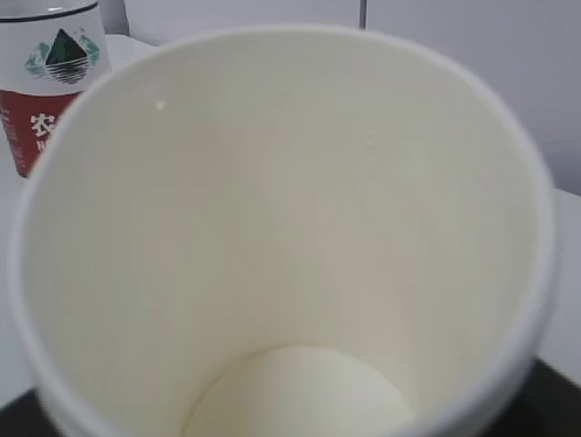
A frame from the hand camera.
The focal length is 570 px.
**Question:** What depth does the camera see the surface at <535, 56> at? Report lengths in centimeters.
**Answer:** ~36.6 centimeters

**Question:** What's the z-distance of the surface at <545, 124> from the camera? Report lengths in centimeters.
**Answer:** ~38.0 centimeters

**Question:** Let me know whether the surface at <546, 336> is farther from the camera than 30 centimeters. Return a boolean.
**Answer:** False

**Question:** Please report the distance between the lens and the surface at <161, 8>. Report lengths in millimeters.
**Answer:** ~679 millimeters

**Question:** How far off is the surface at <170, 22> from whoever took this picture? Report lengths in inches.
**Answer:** ~26.7 inches

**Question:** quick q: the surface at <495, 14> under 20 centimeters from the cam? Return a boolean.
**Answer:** False

